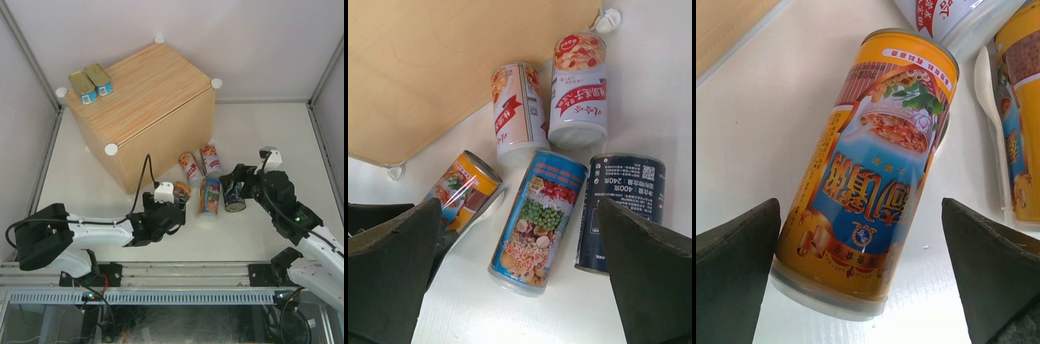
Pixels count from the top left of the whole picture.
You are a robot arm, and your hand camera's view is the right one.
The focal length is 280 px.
1. need width of the orange can at <869, 164>
No need to be exact. Answer in a sentence.
The width across the orange can at <869, 164> works out to 6 centimetres.
2. How long is the orange can at <869, 164>? No need to be exact. Answer in a sentence.
Along its longest axis, the orange can at <869, 164> measures 14 centimetres.
3. distance from camera to the orange can at <869, 164>? No need to be exact. Answer in a sentence.
The orange can at <869, 164> sits 13 centimetres from the camera.
